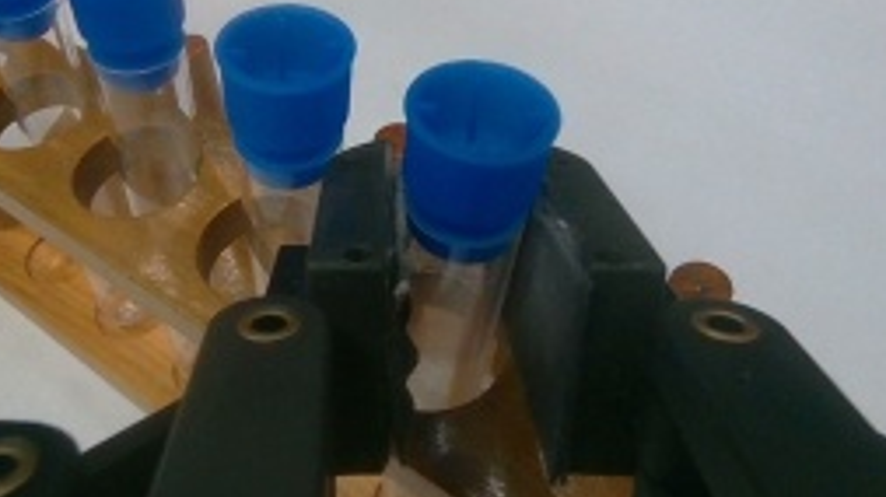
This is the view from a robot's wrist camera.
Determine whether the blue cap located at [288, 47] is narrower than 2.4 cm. Yes.
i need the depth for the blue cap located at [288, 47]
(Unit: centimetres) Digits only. 7.8
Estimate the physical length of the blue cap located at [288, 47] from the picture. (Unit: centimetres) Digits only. 1.9
